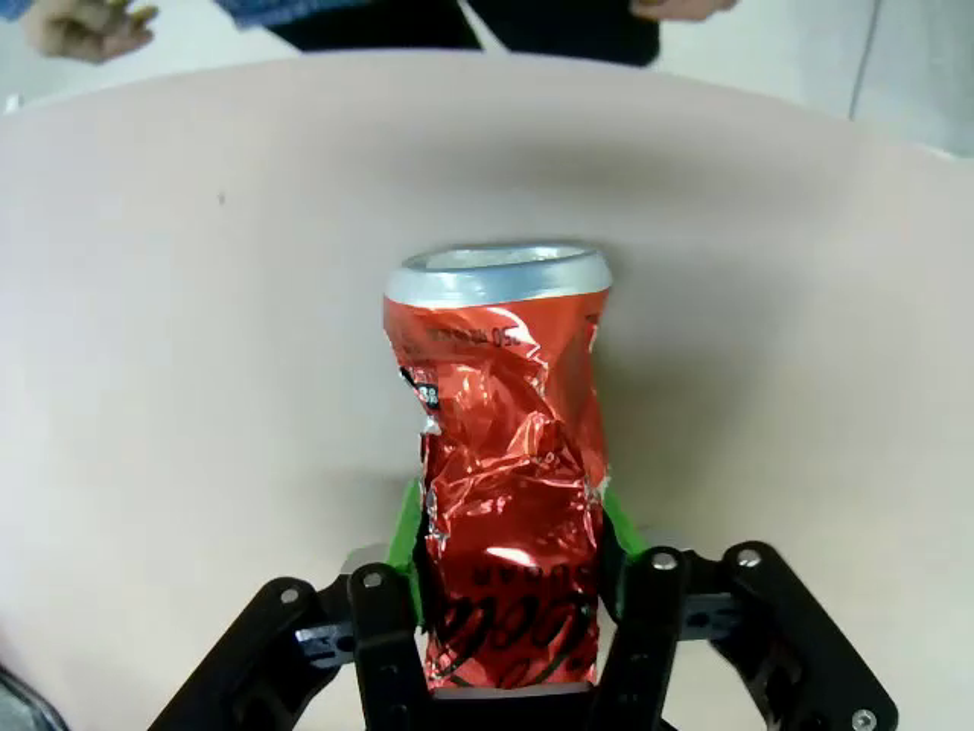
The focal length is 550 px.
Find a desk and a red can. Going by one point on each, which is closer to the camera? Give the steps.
Desk: pixel (183, 381), depth ~ 14.0 cm
Red can: pixel (502, 488), depth ~ 10.9 cm
Depths: 10.9 < 14.0
Closer to the camera: red can
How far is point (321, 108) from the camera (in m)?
0.12
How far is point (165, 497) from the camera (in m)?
0.15
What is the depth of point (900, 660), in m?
0.13
